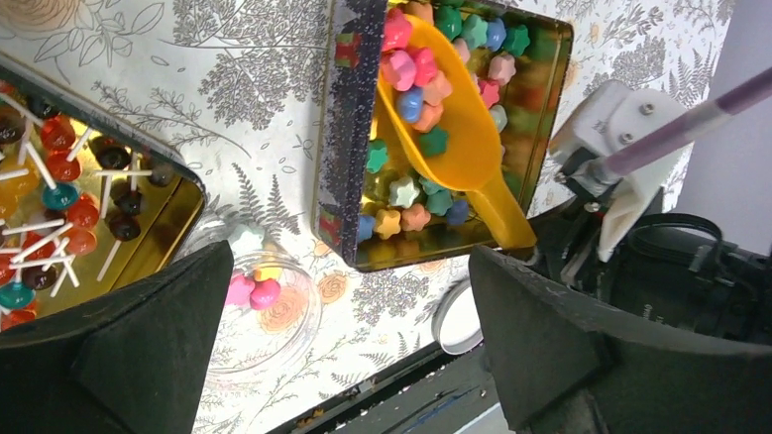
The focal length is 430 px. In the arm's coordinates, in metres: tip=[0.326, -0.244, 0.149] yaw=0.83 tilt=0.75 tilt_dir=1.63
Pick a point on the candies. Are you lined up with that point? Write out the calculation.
Candies: at (404, 65)
Going straight down, the gripper lands at: (227, 163)
Error right in the picture ~ 0.092 m
Error up in the picture ~ 0.055 m
Picture right, in the arm's axes = (cos(yaw), sin(yaw)) = (cos(0.83), sin(0.83)) = (0.675, 0.738)
Picture up, in the arm's axes = (-sin(yaw), cos(yaw)) = (-0.738, 0.675)
Move = error right * picture right + error up * picture up = 0.092 * (0.675, 0.738) + 0.055 * (-0.738, 0.675) = (0.022, 0.105) m
Goal = tip + move = (0.326, -0.244) + (0.022, 0.105) = (0.348, -0.139) m
Length of the move = sqrt(0.022**2 + 0.105**2) = 0.107 m
Lined up (within 0.02 m)? 0.107 >= 0.02, so no
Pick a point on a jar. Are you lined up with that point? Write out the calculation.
Jar: at (264, 303)
Going straight down, the gripper lands at: (227, 163)
Error right in the picture ~ 0.009 m
Error up in the picture ~ -0.095 m
Picture right, in the arm's axes = (cos(yaw), sin(yaw)) = (cos(0.83), sin(0.83)) = (0.675, 0.738)
Picture up, in the arm's axes = (-sin(yaw), cos(yaw)) = (-0.738, 0.675)
Move = error right * picture right + error up * picture up = 0.009 * (0.675, 0.738) + (-0.095) * (-0.738, 0.675) = (0.076, -0.057) m
Goal = tip + move = (0.326, -0.244) + (0.076, -0.057) = (0.402, -0.301) m
Length of the move = sqrt(0.076**2 + (-0.057)**2) = 0.095 m
Lined up (within 0.02 m)? 0.095 >= 0.02, so no
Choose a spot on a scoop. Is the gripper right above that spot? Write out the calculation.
Scoop: at (457, 136)
Going straight down, the gripper lands at: (227, 163)
Error right in the picture ~ 0.145 m
Error up in the picture ~ 0.008 m
Picture right, in the arm's axes = (cos(yaw), sin(yaw)) = (cos(0.83), sin(0.83)) = (0.675, 0.738)
Picture up, in the arm's axes = (-sin(yaw), cos(yaw)) = (-0.738, 0.675)
Move = error right * picture right + error up * picture up = 0.145 * (0.675, 0.738) + 0.008 * (-0.738, 0.675) = (0.092, 0.112) m
Goal = tip + move = (0.326, -0.244) + (0.092, 0.112) = (0.418, -0.132) m
Length of the move = sqrt(0.092**2 + 0.112**2) = 0.145 m
Lined up (within 0.02 m)? 0.145 >= 0.02, so no
